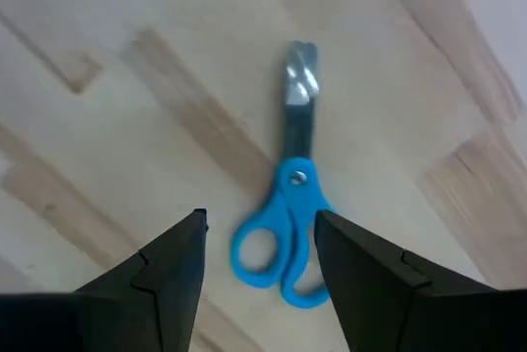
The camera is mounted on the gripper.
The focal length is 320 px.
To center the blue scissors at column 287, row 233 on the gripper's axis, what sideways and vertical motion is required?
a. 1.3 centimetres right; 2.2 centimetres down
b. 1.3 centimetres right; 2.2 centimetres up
a. 1.3 centimetres right; 2.2 centimetres down
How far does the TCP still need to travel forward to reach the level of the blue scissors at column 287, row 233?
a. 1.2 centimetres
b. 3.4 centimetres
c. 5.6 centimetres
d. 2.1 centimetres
b. 3.4 centimetres
